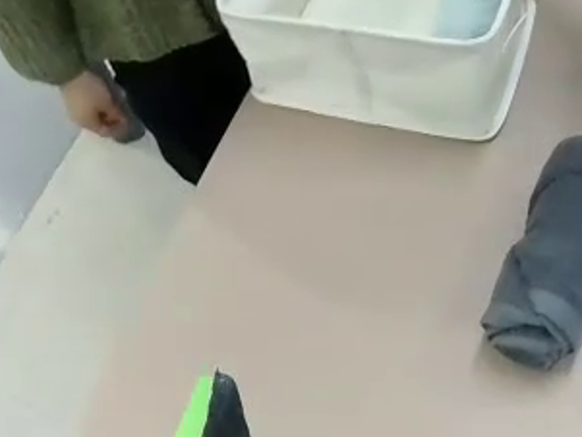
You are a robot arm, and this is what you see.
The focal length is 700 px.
Input: Tell me the distance from the viewpoint to the point at (62, 128). I need it in centimeters. Say it as you would aloud.
Output: Two hundred twelve centimetres.
Input: How far back from the lens is the point at (466, 200), in centimeters? Say it as you would aloud.
Output: Sixty-five centimetres.
Input: Quick check: how far is the point at (362, 229) from the point at (93, 304), in centimeters? Say it as you would aloud.
Output: One hundred twenty-four centimetres.
Input: How much is the distance from the point at (466, 200) to the point at (457, 418), in centimeters? Say it as you would aloud.
Output: Twenty-one centimetres.
